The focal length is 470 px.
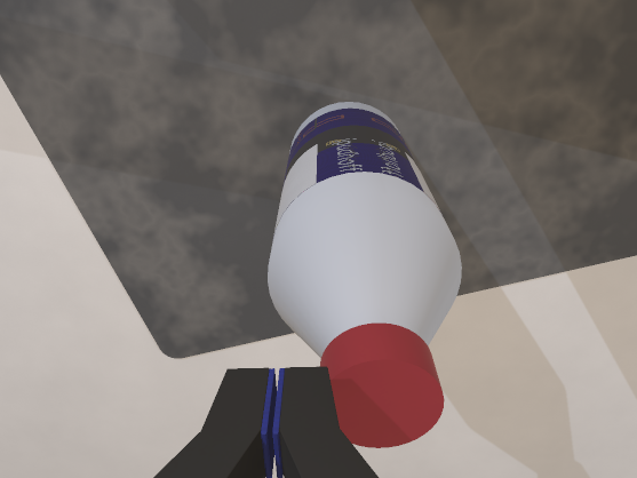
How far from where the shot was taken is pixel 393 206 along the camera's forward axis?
145 mm

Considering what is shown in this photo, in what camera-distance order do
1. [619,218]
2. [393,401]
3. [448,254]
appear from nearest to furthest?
[393,401] → [448,254] → [619,218]

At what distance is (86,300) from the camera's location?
0.32 metres

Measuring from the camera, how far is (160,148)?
267mm

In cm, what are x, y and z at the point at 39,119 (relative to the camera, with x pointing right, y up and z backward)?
(-15.5, 6.6, -26.0)

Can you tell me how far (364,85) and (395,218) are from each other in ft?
0.43

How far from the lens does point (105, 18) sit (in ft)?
0.77

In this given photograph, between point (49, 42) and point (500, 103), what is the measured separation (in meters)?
0.24

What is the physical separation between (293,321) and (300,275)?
18 millimetres

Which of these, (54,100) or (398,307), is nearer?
(398,307)

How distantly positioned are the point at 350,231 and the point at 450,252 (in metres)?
0.04

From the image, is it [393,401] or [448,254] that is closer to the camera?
[393,401]

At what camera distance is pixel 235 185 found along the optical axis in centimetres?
27.8

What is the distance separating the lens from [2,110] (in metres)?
0.26

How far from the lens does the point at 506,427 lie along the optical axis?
1.241 feet

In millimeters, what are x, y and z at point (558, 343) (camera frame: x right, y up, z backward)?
(170, -74, -336)

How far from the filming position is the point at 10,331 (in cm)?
33.4
